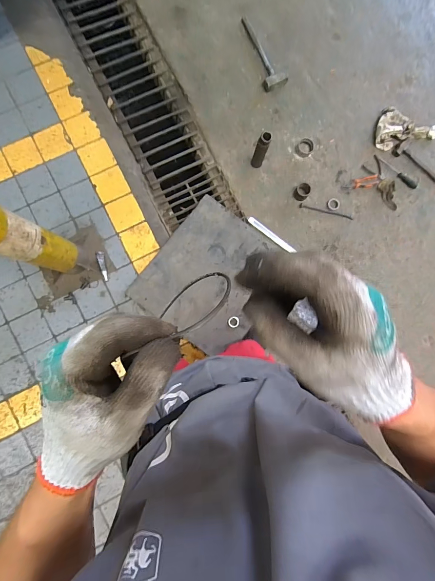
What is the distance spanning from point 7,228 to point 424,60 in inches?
77.33

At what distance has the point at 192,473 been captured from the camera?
0.945ft

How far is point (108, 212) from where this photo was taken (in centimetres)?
140.0

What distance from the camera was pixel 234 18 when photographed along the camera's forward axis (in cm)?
148.1

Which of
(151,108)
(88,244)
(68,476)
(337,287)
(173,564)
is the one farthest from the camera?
(151,108)

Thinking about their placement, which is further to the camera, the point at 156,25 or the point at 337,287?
the point at 156,25

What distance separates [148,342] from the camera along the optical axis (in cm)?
20.9

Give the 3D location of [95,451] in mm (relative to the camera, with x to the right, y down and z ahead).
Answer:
(-85, 112, 208)

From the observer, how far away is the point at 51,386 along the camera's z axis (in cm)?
20.0

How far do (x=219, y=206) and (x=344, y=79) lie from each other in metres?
0.886

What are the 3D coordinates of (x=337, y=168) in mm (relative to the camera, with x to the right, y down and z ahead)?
(591, -603, 1476)

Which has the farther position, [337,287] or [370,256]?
[370,256]

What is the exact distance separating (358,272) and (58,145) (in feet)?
5.054

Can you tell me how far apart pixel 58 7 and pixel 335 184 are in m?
1.550

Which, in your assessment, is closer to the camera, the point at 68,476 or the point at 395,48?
the point at 68,476

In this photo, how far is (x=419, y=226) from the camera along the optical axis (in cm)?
148.2

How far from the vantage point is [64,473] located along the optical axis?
8.84 inches

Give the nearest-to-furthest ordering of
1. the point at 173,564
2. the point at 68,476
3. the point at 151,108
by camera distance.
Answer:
the point at 173,564 → the point at 68,476 → the point at 151,108

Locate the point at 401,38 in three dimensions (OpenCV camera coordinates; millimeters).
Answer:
(898, -1232, 1463)

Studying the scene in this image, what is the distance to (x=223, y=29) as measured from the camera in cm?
147.4

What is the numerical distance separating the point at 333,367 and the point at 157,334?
12.3cm

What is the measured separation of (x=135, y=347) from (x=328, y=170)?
1.539m

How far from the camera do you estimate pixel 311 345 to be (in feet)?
0.696
